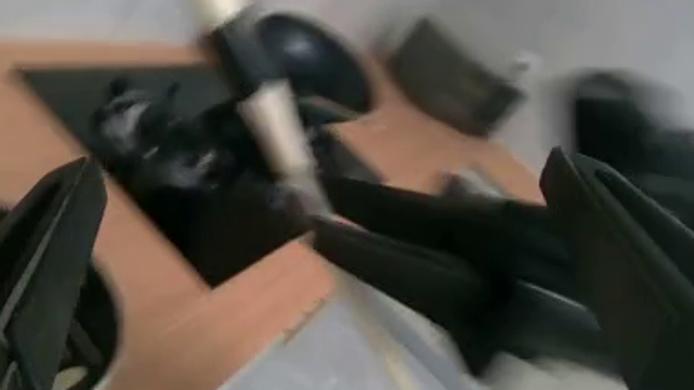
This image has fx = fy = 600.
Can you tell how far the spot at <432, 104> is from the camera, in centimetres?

180.9 centimetres

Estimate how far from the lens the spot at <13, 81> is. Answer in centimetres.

71.5 centimetres

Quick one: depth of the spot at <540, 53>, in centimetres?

190.2 centimetres

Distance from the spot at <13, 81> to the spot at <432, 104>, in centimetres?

129.0 centimetres

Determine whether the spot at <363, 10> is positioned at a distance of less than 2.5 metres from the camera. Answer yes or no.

yes

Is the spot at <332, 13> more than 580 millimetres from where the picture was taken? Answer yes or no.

yes

